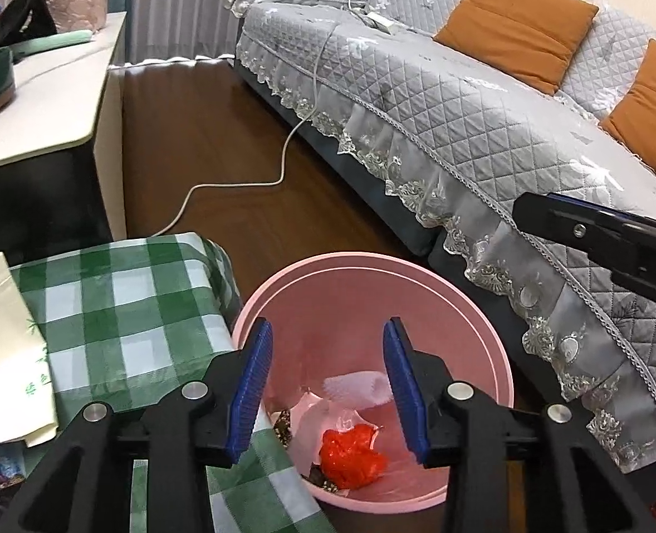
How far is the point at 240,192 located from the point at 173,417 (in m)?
0.818

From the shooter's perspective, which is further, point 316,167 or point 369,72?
point 316,167

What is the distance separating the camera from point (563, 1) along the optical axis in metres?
0.638

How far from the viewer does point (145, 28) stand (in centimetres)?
140.8

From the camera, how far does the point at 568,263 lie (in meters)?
0.399

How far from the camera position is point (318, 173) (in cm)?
96.8

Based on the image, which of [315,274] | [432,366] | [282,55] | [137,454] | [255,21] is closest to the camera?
[137,454]

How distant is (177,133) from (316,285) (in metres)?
0.942

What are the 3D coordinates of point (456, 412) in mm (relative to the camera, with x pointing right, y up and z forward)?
(30, -35, 73)

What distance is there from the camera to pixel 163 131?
100.2 cm

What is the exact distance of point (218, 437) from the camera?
68 millimetres

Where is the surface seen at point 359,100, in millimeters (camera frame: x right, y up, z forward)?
(70, 368, 699)

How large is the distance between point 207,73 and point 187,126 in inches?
28.40

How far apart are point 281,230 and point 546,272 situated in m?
0.547

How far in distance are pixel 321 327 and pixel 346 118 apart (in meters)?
0.563

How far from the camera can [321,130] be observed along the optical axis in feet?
2.806

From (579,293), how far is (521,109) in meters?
0.313

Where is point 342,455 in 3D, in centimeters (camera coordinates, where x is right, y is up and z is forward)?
(1.9, -25.4, 41.1)

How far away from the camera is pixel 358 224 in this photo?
2.743ft

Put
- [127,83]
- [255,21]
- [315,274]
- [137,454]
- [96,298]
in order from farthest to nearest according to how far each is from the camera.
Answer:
[127,83], [255,21], [315,274], [96,298], [137,454]

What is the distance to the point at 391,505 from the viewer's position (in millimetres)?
184

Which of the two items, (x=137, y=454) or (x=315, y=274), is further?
(x=315, y=274)
